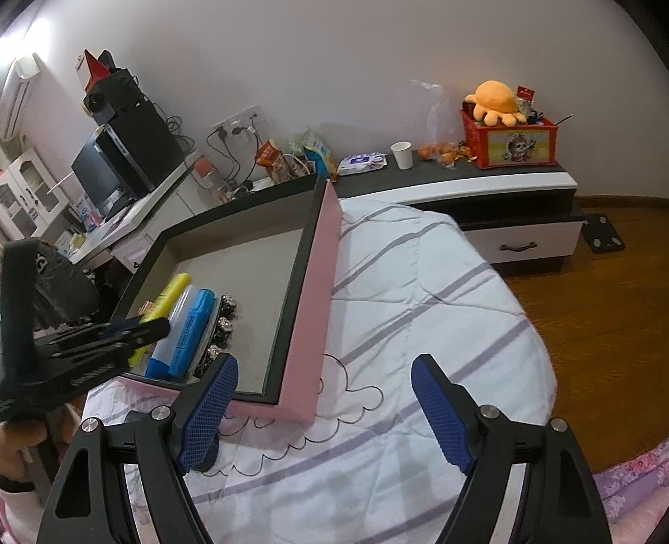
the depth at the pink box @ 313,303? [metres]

0.201

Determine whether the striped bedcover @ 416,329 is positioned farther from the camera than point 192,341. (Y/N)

N.

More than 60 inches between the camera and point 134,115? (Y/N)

N.

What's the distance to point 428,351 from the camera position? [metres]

0.173

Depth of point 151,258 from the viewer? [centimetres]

34.2

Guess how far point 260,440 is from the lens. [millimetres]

167

